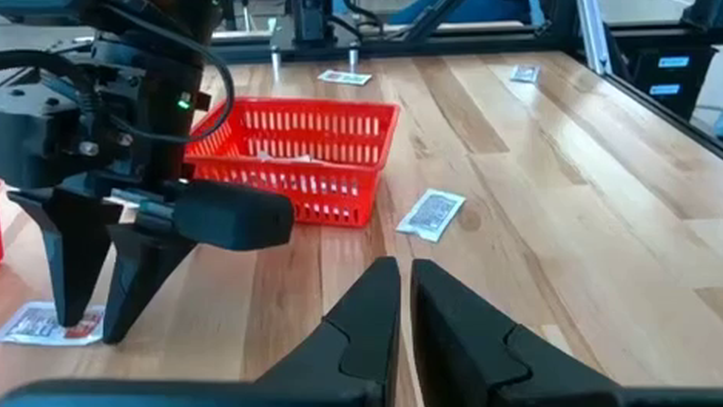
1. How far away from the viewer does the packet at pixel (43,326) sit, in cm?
About 29.1 centimeters.
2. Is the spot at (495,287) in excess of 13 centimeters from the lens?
Yep.
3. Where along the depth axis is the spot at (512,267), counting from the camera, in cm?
About 32.8 centimeters.
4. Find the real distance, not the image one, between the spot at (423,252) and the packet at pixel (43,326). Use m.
About 0.237 meters.
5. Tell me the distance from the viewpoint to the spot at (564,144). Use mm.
About 480 millimeters.
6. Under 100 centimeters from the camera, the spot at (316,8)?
Yep.
